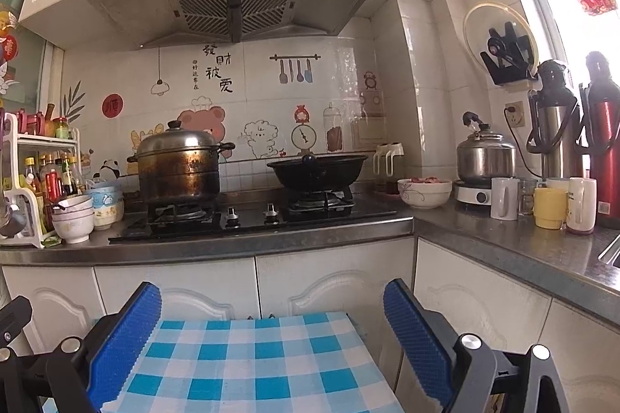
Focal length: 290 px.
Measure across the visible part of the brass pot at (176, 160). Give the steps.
Real span ≈ 22.6 cm
Edges: (161, 205), (192, 131)
Span in the image = √((192 − 161)² + (205 − 131)²) = 80 px
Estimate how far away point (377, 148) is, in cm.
107.3
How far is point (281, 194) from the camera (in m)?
1.139
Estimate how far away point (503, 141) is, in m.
0.591
